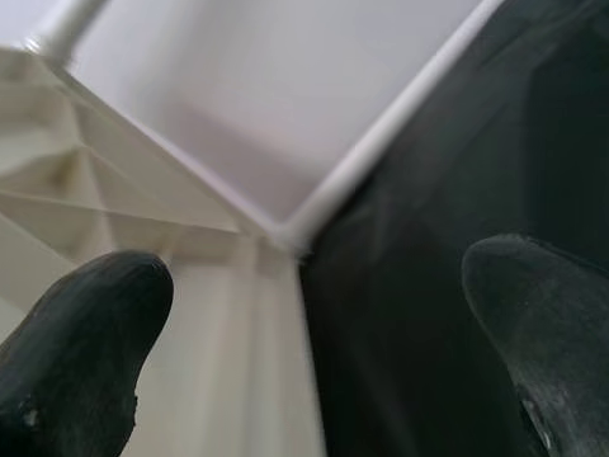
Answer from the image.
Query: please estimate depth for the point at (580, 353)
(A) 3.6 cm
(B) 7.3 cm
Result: B
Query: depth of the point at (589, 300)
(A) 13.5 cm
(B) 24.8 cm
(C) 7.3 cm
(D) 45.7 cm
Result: C
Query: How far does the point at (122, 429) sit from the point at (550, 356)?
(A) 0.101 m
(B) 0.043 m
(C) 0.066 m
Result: C
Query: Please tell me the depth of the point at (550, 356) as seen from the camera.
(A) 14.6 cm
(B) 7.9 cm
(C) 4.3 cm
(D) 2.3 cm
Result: B
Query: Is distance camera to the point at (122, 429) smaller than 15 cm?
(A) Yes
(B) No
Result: A
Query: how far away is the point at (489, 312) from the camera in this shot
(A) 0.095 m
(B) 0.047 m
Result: A
